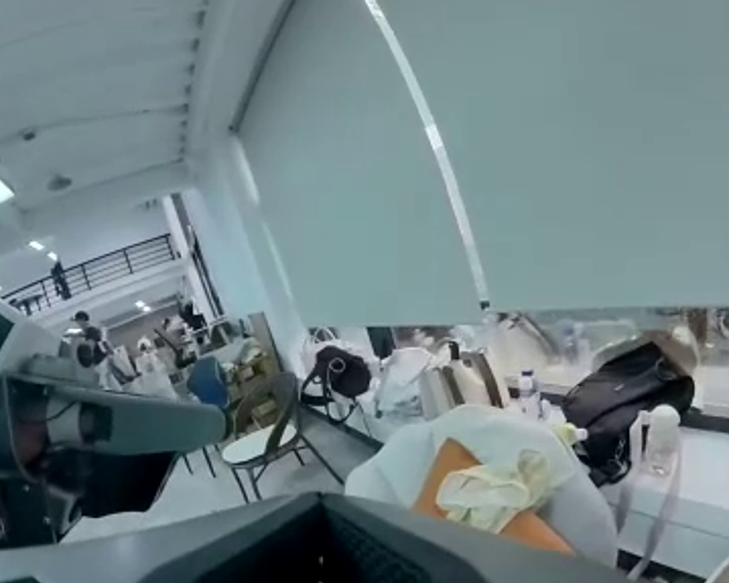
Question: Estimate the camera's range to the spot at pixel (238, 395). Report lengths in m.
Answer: Looks like 2.246 meters.

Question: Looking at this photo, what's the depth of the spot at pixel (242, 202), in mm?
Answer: Roughly 2439 millimeters.

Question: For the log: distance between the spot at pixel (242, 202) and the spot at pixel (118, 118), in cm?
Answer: I get 126.9 centimeters.

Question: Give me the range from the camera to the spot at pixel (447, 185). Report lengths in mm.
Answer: I'd estimate 1102 millimeters.

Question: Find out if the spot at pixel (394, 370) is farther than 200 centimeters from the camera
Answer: No

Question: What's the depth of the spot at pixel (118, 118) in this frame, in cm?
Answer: Approximately 193.1 centimeters.

